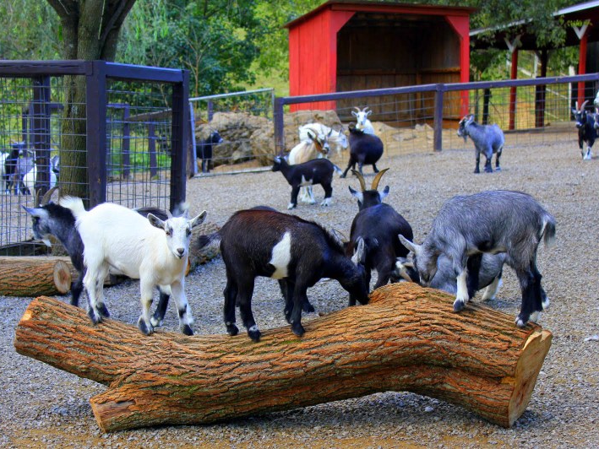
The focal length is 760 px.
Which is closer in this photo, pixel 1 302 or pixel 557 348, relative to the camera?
pixel 557 348

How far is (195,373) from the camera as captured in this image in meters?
4.18

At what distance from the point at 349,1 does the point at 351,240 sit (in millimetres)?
14976

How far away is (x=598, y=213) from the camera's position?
931cm

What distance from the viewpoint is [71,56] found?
316 inches

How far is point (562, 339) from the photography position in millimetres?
5169

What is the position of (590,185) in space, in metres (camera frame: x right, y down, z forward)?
(4.38, -0.59, 11.37)

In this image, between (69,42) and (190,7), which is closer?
(69,42)

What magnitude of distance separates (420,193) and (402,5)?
34.2 ft

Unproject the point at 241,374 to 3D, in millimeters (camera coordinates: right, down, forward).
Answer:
(-319, 820, 4129)

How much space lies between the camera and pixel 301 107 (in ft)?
70.5

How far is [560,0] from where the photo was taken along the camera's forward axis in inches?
856

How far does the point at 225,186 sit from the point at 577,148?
7.81 metres

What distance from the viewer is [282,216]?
438 cm

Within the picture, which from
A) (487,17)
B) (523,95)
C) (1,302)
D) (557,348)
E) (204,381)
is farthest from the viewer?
(523,95)

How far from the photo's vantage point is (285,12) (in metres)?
32.7

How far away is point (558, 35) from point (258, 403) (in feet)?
64.8

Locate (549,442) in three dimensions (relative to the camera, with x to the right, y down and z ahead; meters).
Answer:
(1.24, 1.08, 3.73)

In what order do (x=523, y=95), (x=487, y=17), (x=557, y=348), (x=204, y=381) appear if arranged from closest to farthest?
(x=204, y=381) → (x=557, y=348) → (x=487, y=17) → (x=523, y=95)

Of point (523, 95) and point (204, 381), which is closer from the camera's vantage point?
point (204, 381)

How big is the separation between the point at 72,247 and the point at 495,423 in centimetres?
356

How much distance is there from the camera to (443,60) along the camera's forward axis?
76.2 feet

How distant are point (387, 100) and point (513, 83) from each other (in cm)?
698
